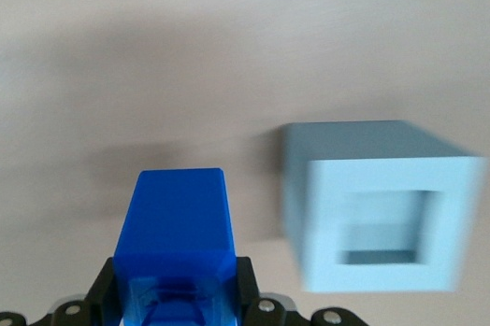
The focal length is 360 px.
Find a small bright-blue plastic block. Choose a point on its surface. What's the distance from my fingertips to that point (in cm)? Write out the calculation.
Where the fingertips would meet: pixel (181, 265), depth ≈ 15.5 cm
Small bright-blue plastic block: pixel (174, 262), depth ≈ 12.6 cm
Forward = object depth − fingertip depth = 12.6 − 15.5 = -2.9 cm
Right of the fingertips ≈ -0.1 cm
Down from the fingertips ≈ -1.1 cm
Straight-line distance = √(forward² + right² + down²) = √((-2.9)² + (-0.1)² + (-1.1)²) = 3.1 cm
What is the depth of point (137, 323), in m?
0.130
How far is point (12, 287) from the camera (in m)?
0.324
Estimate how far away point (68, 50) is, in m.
0.259
